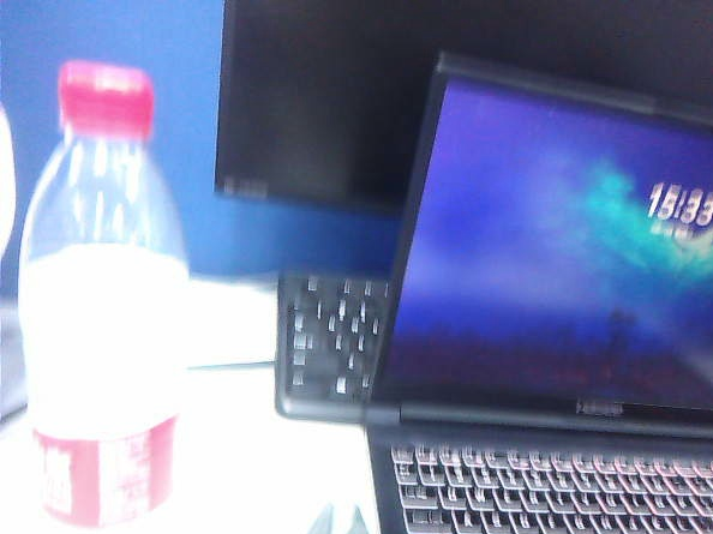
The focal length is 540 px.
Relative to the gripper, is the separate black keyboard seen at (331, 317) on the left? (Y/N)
Y.
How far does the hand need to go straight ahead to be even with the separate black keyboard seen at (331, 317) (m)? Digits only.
0.327
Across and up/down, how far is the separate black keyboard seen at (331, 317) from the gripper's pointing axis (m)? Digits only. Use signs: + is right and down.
-0.047, 0.165
